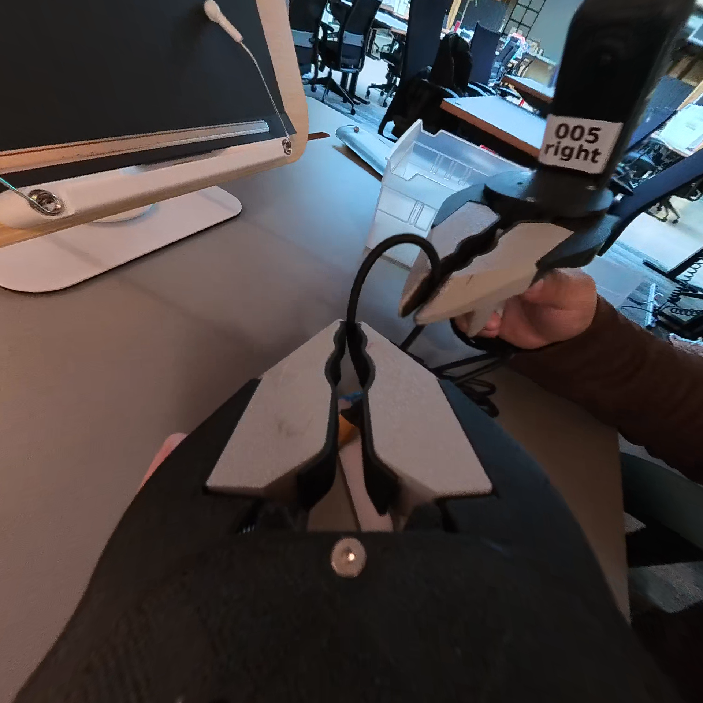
what depth is the grey table near x=114, y=361 at
Use centimeters. -> 19.9 cm
In this picture, how far from the camera is the white stand near x=114, y=243? Use centimeters. -> 25.6 cm
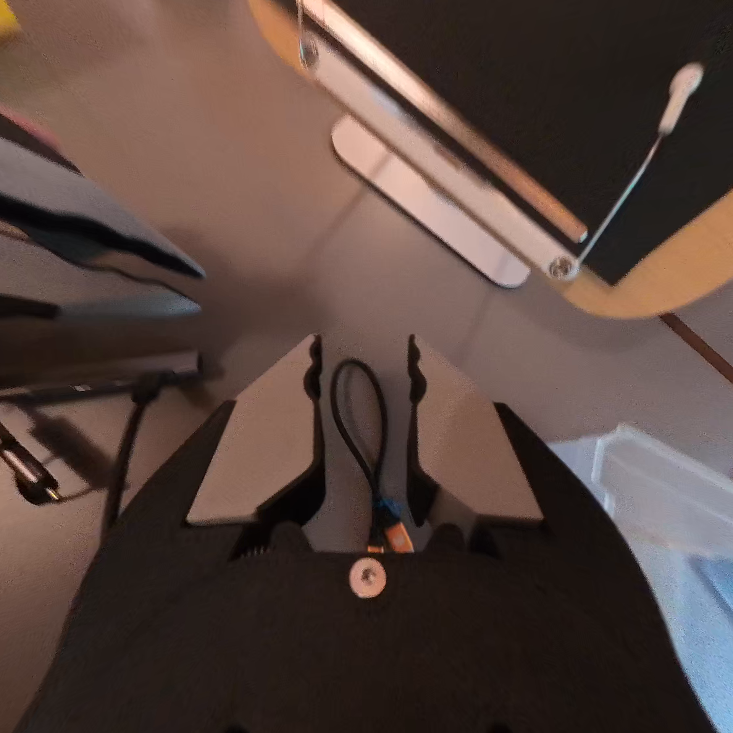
what depth is the spot at x=723, y=481 at
Use centimeters. -> 15.8 cm
In this picture, how far from the camera is the spot at x=550, y=66? Use centimeters. -> 15.5 cm
